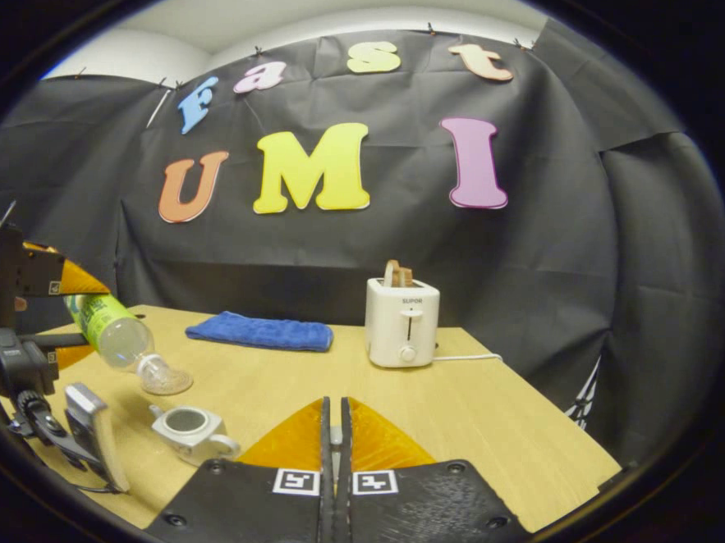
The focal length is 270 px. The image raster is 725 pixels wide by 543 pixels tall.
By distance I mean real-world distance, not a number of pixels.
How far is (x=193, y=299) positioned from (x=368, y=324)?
2.031 feet

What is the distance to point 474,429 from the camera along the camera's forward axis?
24.7cm

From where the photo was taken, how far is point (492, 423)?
25.3 centimetres

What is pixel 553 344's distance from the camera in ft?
1.917

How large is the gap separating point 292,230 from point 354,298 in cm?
27.3

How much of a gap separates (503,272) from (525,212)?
194 mm

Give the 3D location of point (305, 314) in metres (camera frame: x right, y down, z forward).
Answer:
(-0.162, 0.138, 0.716)

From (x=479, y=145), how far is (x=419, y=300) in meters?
0.498

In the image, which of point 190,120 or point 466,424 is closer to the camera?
point 466,424

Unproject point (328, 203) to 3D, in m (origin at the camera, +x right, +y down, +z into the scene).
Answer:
(-0.089, -0.213, 0.687)

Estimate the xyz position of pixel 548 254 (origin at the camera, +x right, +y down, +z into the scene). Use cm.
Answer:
(50.5, -5.9, 57.2)

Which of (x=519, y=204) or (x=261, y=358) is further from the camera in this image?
(x=519, y=204)

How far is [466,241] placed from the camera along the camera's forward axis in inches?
24.57

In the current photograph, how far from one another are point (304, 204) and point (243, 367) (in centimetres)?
50.6

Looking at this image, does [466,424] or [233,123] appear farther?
[233,123]

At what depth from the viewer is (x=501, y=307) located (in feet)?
2.049

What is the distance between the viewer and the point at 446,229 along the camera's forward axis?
2.057 feet

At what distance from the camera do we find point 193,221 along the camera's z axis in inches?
29.05

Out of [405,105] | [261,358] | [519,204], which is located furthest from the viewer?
[405,105]

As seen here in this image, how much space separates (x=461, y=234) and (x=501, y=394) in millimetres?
439

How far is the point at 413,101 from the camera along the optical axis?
24.37 inches

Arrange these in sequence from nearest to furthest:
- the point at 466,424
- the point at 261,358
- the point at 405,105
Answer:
the point at 466,424 < the point at 261,358 < the point at 405,105

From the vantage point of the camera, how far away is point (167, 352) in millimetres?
410
